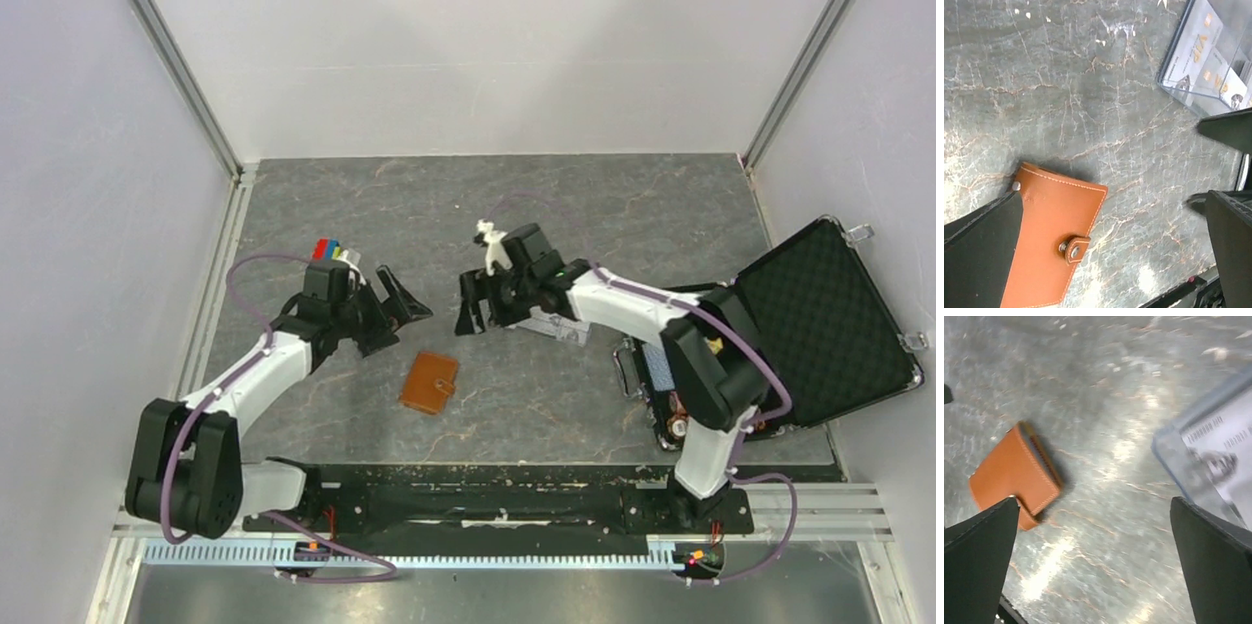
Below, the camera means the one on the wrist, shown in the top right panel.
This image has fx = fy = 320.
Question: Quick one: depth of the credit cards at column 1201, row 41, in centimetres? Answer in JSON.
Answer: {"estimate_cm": 30.4}

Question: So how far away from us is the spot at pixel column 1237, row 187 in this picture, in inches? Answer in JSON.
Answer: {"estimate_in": 18.4}

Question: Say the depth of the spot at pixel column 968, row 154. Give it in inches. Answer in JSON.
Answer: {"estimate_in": 7.5}

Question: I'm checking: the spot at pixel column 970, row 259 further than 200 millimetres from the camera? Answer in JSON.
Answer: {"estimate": false}

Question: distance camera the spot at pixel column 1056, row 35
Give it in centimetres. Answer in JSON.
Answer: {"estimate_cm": 20.3}

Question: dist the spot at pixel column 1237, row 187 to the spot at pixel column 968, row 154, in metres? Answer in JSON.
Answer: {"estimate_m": 0.402}

